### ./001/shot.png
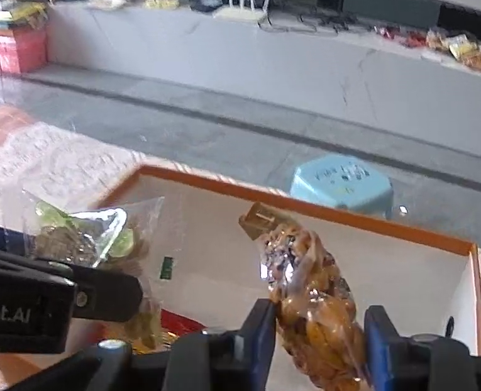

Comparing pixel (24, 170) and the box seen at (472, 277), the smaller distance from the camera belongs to the box seen at (472, 277).
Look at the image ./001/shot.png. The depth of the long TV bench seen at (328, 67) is one hundred sixty-six centimetres.
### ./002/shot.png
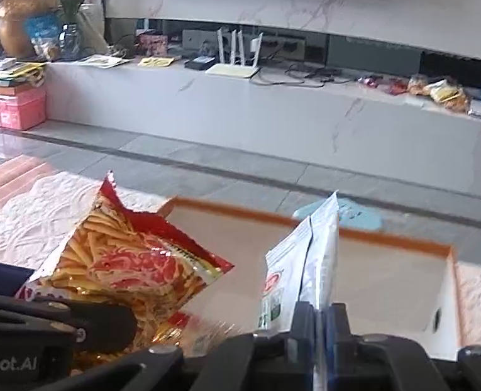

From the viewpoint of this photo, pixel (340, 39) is one hundred ninety centimetres away.
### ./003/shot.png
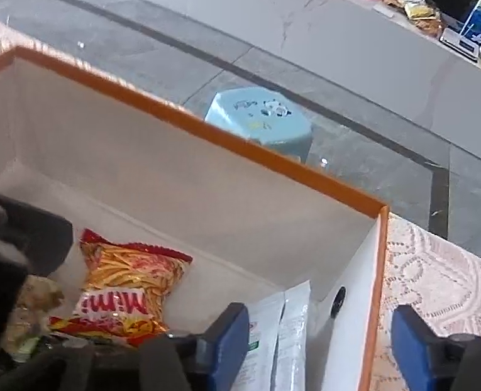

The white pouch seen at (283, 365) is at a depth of twenty-eight centimetres.
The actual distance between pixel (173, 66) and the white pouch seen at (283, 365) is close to one hundred twenty-eight centimetres.
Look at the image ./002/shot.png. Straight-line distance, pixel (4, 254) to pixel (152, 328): fifty-one centimetres.
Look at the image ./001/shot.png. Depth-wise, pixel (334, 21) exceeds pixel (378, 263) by one hundred forty-one centimetres.
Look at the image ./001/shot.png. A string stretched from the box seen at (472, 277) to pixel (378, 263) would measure eight centimetres.
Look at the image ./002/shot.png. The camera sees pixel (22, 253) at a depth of sixty-one centimetres.
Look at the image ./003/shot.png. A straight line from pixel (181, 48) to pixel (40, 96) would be one hundred twenty-seven centimetres long.
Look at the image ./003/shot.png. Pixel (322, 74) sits one hundred sixty-three centimetres from the camera.
